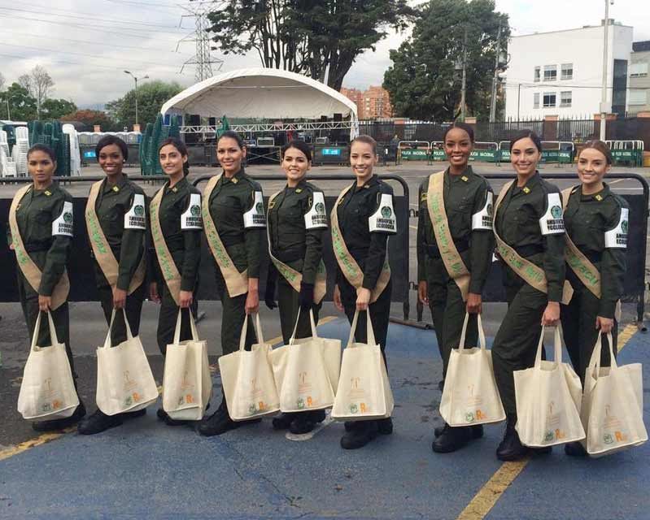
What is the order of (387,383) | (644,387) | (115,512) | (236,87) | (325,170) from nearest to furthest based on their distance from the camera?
(115,512)
(387,383)
(644,387)
(325,170)
(236,87)

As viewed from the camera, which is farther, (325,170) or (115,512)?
(325,170)

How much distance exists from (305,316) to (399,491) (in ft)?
4.05

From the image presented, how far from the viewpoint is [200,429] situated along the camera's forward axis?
449cm

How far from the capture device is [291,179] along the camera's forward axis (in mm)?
4355

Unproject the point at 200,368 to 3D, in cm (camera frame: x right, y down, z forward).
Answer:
(-80, 70, 441)

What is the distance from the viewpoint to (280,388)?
4355 millimetres

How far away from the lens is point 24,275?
456 centimetres

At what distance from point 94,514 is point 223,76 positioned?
1429 inches

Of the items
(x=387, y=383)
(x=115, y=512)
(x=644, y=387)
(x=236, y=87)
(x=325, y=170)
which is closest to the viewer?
(x=115, y=512)

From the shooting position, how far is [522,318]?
3.93 m

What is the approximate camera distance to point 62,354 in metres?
4.45

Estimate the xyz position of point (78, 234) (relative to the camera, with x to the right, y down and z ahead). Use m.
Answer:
(-2.33, -0.24, 6.48)

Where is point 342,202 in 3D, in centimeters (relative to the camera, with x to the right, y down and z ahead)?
(11, -36, 431)

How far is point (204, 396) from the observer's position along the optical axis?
4503 millimetres

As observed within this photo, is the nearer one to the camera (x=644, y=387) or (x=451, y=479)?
(x=451, y=479)

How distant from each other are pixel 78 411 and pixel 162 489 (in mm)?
1250

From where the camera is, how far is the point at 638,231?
6514mm

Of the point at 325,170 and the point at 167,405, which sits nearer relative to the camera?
the point at 167,405

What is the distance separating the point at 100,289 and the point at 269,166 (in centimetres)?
3241

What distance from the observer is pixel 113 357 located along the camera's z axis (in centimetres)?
438

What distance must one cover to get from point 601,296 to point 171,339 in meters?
2.73

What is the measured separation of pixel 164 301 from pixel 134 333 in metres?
0.31
